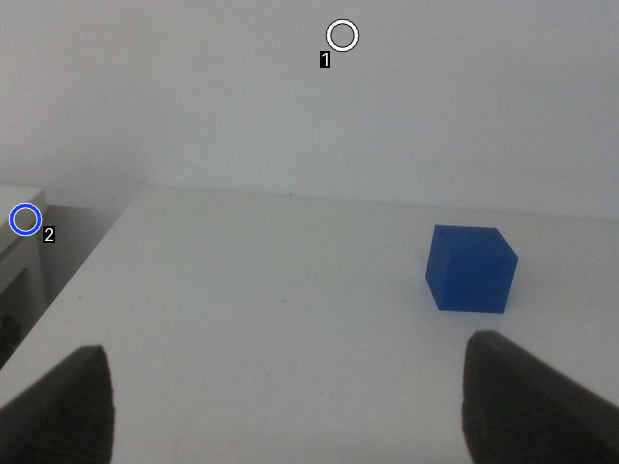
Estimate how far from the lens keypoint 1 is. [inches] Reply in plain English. Depth: 22.7 inches.
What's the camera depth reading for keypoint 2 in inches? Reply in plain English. I'd estimate 23.5 inches.
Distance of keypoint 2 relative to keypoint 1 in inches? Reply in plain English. 14.8 inches or so.
